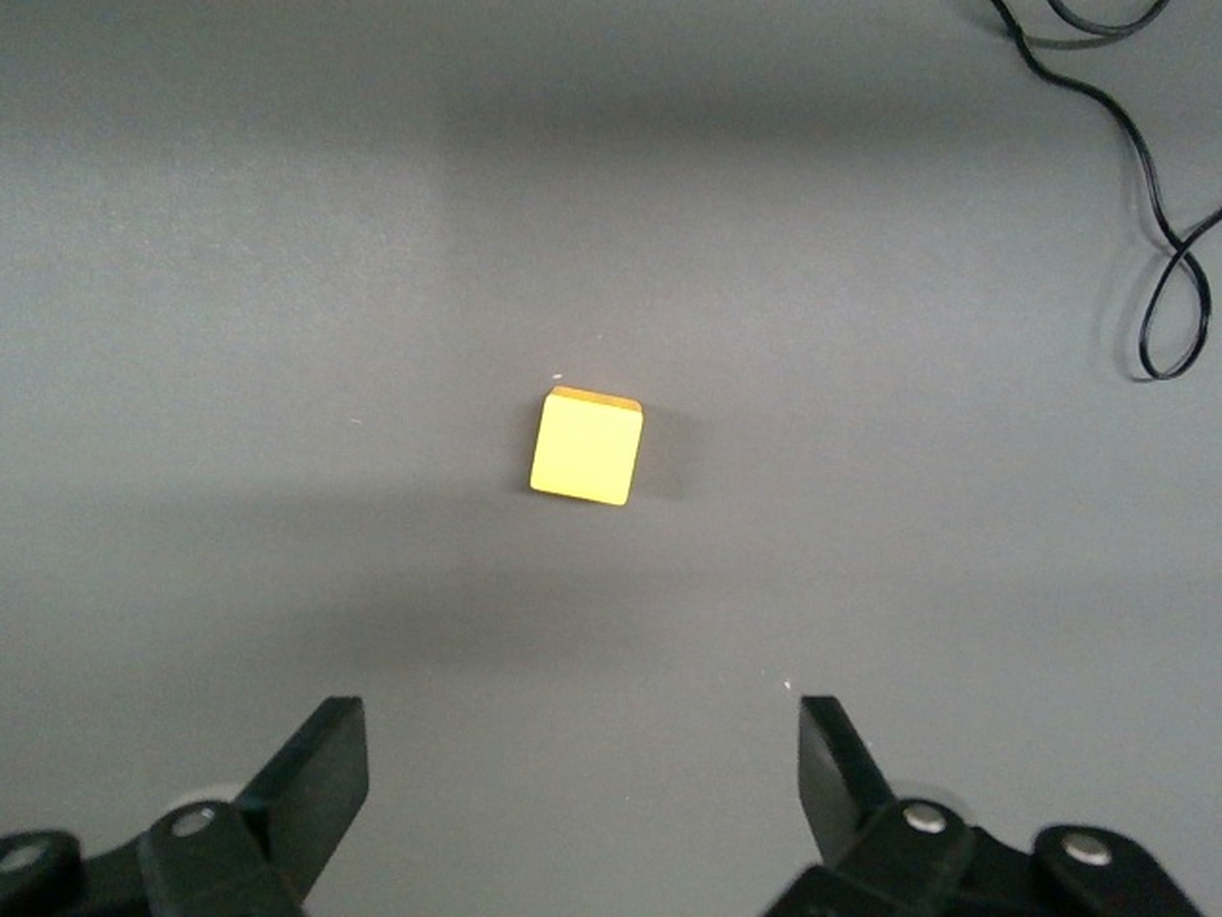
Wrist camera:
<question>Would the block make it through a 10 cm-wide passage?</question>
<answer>yes</answer>
